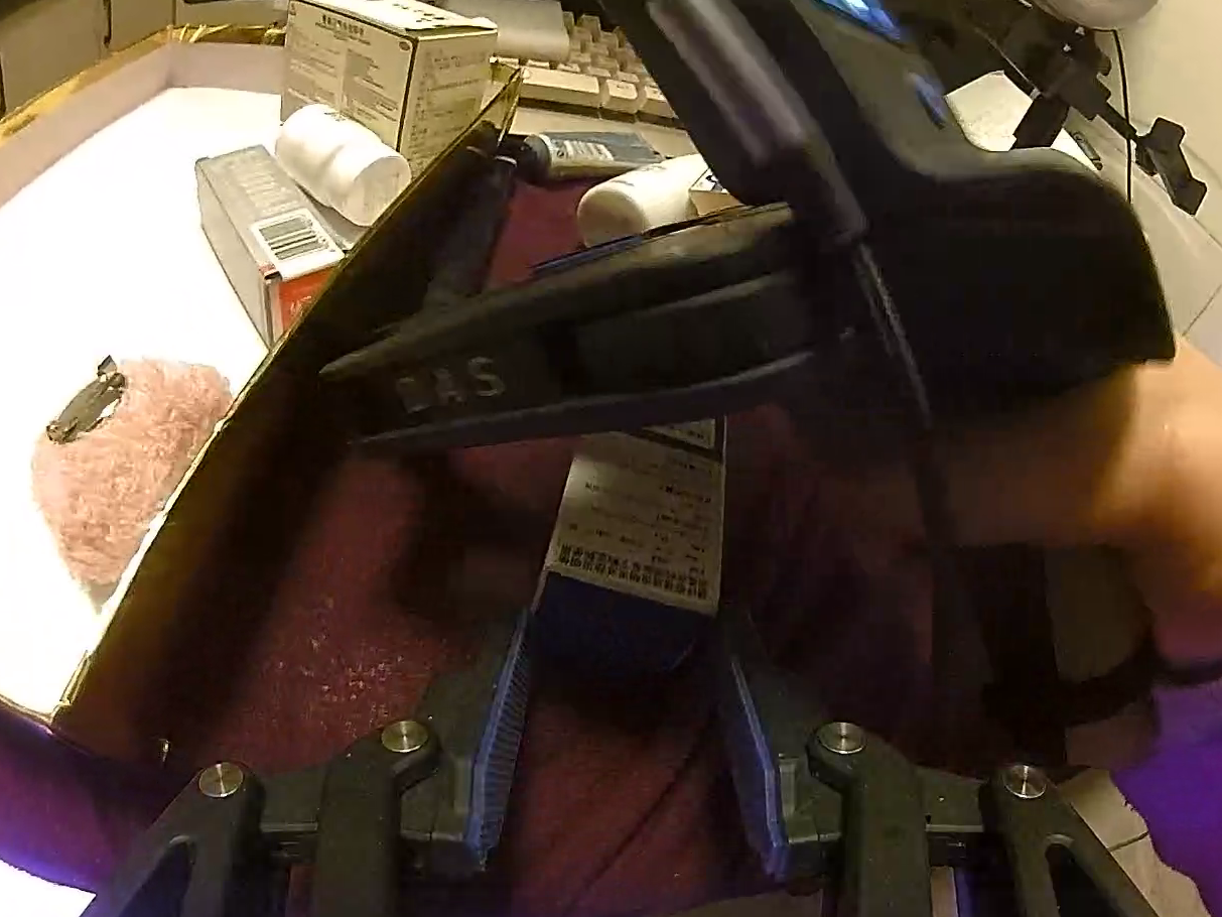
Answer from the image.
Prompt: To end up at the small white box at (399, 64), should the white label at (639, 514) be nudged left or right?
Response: left

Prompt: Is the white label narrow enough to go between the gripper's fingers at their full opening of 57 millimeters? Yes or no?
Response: yes

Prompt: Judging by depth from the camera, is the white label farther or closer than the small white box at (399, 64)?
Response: closer

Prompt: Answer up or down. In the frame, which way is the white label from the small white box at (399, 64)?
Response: down

